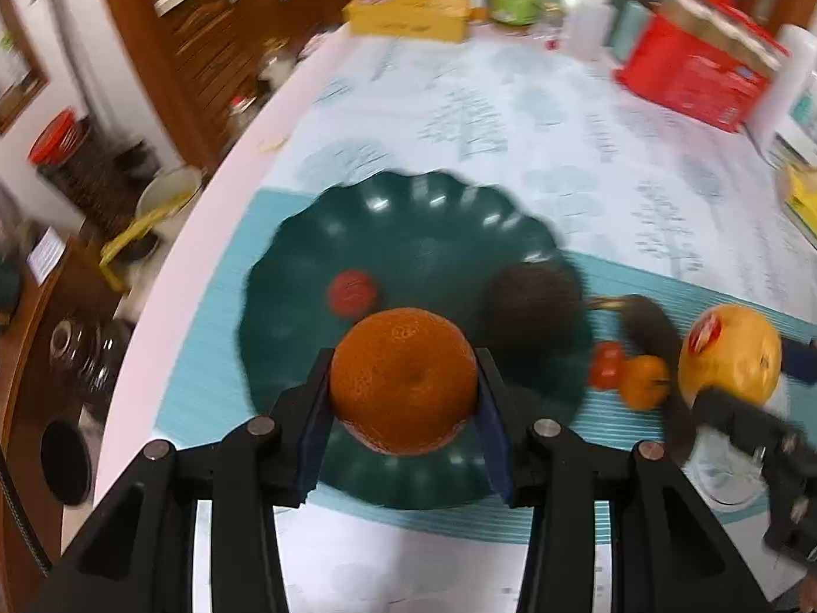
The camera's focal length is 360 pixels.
Between the dark avocado and the dark green scalloped plate, which is further from where the shot was taken?
The dark green scalloped plate.
How far away does the small red fruit sit from the point where this was shot?
22.6 centimetres.
What's the small red fruit's width?
3.3 centimetres.
